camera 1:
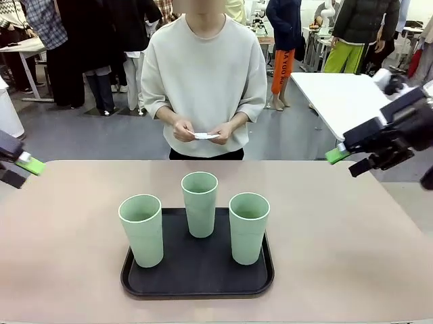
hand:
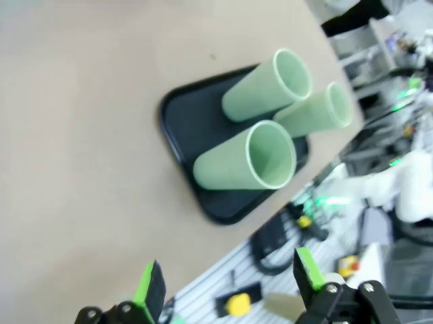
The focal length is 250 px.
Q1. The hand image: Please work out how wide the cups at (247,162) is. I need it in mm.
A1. 80 millimetres

